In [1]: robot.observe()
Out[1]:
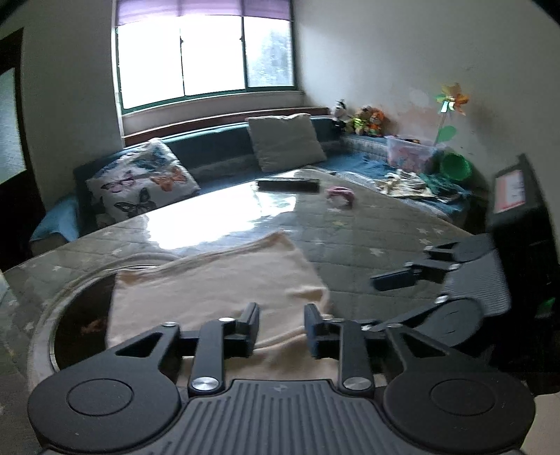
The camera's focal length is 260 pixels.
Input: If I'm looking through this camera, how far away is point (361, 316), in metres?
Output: 0.28 m.
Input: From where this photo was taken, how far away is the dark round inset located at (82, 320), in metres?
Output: 0.28 m.
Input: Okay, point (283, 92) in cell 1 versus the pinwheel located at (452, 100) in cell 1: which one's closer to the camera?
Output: The pinwheel located at (452, 100) in cell 1.
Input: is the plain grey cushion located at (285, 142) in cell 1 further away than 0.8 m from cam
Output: Yes.
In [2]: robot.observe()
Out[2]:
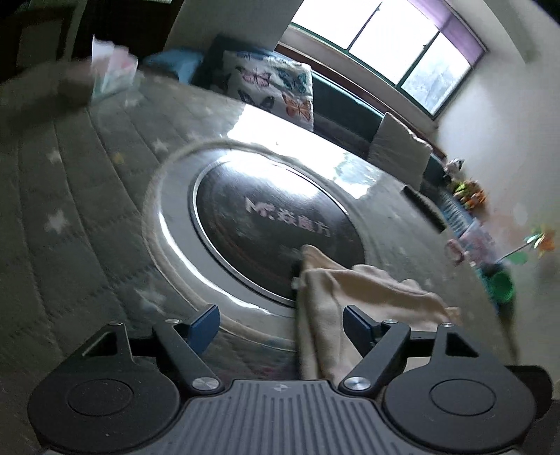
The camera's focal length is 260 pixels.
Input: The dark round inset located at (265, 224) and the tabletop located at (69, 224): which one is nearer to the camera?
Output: The tabletop.
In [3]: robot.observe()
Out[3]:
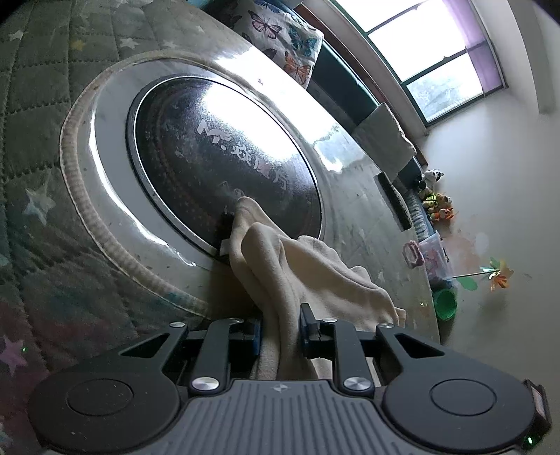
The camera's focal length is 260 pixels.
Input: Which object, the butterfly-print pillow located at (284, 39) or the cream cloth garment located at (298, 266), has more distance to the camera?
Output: The butterfly-print pillow.
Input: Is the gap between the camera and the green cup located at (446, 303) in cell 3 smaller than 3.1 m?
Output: Yes.
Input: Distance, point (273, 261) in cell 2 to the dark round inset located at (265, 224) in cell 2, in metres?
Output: 0.05 m.
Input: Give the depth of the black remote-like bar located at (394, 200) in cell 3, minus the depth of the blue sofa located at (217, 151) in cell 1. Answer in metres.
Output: -1.23 m.
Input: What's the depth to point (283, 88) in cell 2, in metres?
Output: 1.36 m.
